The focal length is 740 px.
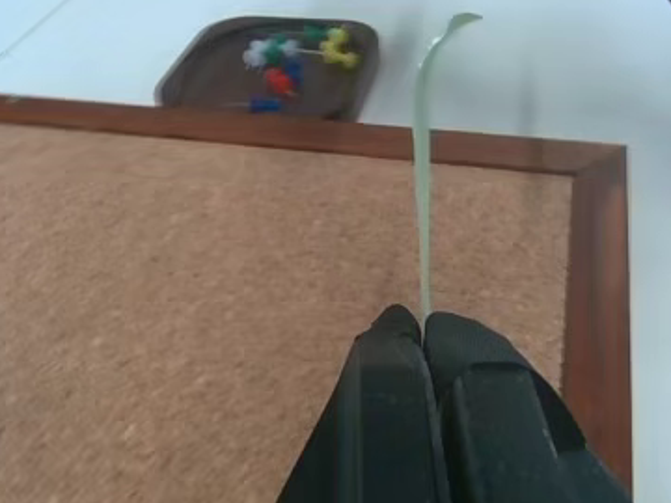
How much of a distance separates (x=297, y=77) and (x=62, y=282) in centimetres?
13.9

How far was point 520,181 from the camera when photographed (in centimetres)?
25.4

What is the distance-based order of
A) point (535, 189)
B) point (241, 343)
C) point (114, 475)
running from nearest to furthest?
point (114, 475) < point (241, 343) < point (535, 189)

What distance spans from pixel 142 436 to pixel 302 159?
0.409 ft

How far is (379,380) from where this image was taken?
0.234ft

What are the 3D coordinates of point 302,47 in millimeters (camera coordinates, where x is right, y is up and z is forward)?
(-14, 92, 337)

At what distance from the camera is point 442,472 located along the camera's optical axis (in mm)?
62

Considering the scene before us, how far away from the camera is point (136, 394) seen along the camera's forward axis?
0.200 metres

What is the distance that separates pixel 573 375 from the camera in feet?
0.629

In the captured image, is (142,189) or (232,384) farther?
(142,189)

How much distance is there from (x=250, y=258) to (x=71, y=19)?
9.92 inches

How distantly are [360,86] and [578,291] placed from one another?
148mm

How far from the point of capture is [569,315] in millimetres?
206

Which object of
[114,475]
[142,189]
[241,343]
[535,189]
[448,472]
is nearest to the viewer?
[448,472]

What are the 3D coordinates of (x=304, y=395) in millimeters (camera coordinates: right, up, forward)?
(-8, -39, 195)

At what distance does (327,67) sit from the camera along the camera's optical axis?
32.7cm

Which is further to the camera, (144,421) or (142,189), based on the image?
(142,189)

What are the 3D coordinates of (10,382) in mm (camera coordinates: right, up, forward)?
(-91, -37, 207)

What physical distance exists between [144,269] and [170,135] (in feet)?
0.249

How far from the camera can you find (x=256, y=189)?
26.4cm

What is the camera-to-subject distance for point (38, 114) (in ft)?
1.025

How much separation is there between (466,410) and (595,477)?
0.013m

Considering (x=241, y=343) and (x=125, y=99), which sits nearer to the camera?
(x=241, y=343)
